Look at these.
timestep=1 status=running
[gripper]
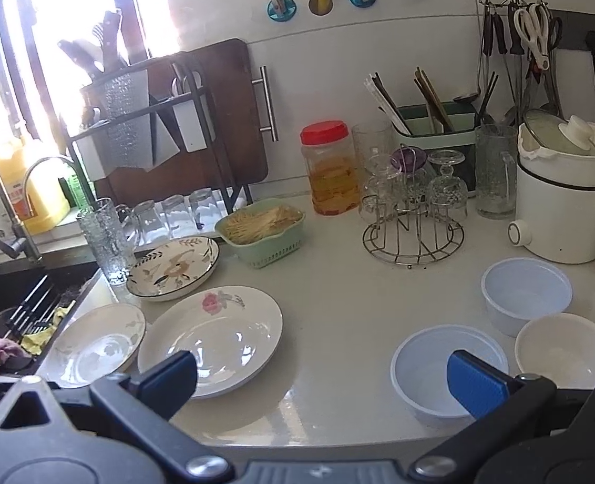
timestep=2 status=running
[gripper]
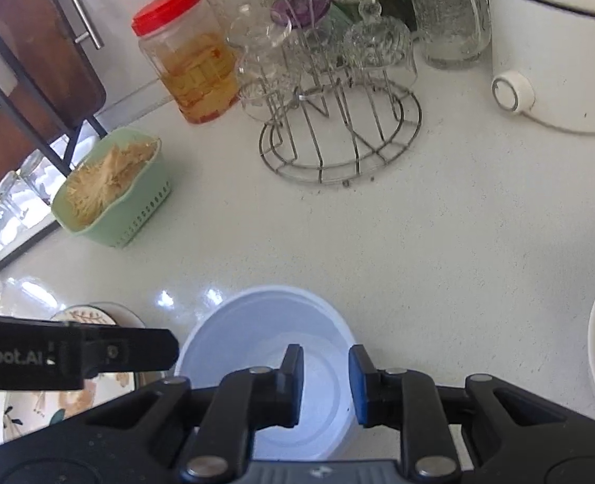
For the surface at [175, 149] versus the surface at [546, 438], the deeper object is the surface at [175, 149].
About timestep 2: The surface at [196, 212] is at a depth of 387 millimeters.
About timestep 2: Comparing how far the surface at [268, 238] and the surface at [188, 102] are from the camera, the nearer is the surface at [268, 238].
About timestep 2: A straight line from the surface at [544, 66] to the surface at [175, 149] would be 422 millimeters long.
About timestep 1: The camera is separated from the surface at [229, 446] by 366 millimeters.
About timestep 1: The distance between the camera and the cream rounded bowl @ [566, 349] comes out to 350 millimeters.
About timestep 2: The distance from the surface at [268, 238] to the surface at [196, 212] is 97 millimeters.
